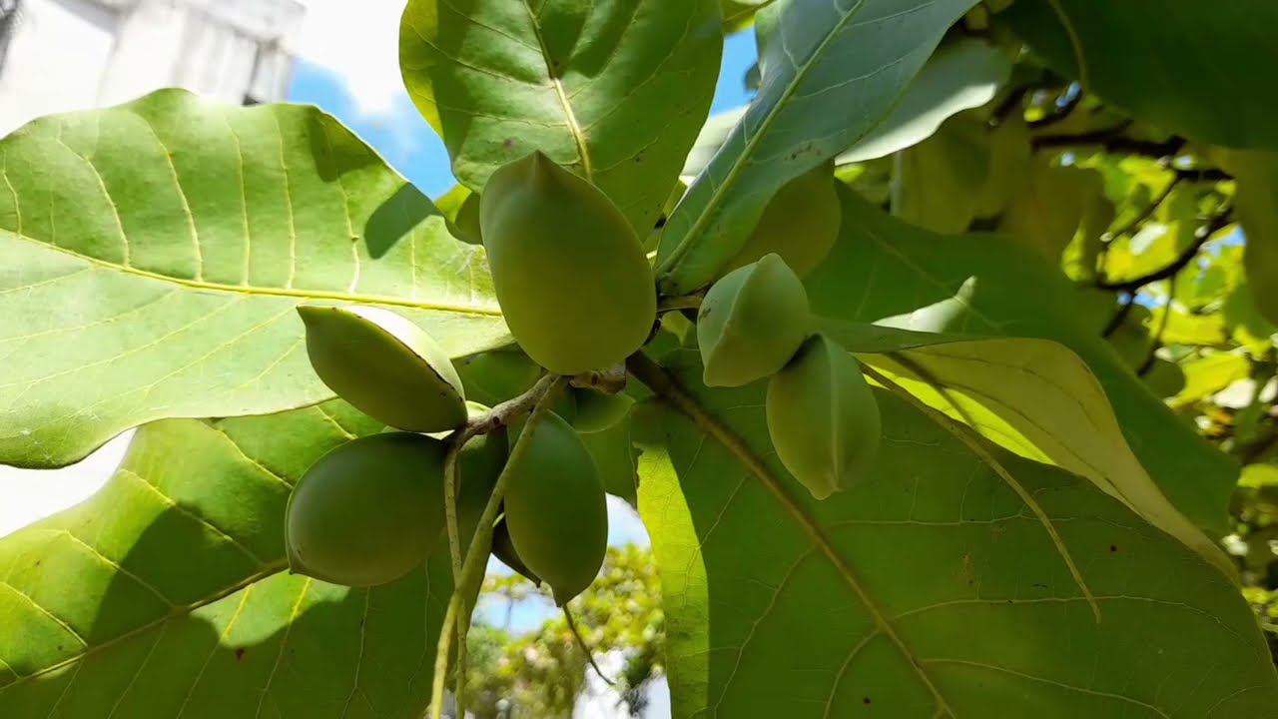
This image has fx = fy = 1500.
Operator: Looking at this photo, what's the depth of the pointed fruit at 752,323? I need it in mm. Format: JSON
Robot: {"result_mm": 354}
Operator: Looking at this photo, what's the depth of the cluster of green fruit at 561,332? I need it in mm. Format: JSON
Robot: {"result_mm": 361}
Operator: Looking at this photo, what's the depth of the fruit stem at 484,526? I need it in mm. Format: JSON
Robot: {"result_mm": 357}
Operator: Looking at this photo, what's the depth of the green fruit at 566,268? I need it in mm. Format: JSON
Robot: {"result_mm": 352}
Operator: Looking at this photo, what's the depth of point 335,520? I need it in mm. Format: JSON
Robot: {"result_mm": 377}
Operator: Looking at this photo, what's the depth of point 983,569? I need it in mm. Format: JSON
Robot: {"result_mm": 449}
